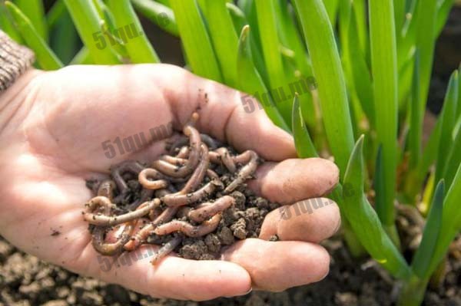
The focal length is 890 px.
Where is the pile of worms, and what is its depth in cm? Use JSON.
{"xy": [168, 194], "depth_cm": 42.2}
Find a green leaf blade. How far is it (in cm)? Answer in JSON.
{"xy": [369, 217], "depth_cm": 38.2}
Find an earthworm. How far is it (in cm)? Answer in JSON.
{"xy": [121, 217], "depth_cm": 41.4}
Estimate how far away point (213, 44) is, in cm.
43.3
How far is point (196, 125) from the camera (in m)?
0.444
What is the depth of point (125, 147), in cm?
44.2
